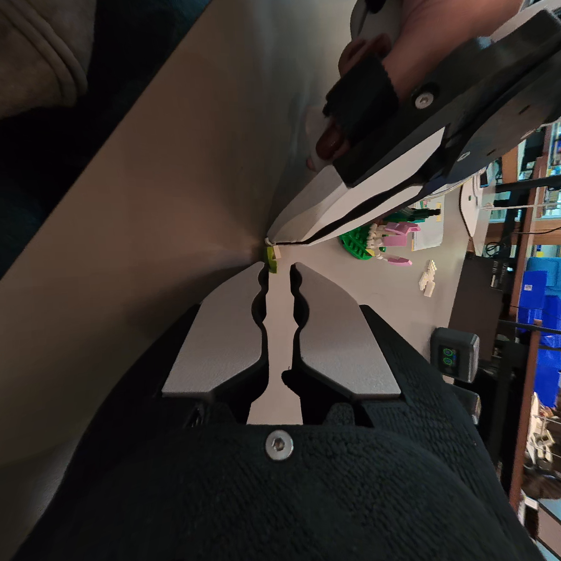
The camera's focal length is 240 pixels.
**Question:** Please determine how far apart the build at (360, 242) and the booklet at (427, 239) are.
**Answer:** 206 mm

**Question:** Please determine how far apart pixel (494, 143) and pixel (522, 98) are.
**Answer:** 31 mm

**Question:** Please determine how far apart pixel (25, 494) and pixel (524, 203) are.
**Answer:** 2538 mm

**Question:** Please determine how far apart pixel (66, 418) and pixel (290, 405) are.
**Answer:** 135 mm

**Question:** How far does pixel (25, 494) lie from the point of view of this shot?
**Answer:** 87 mm

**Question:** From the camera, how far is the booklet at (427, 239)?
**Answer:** 353 mm

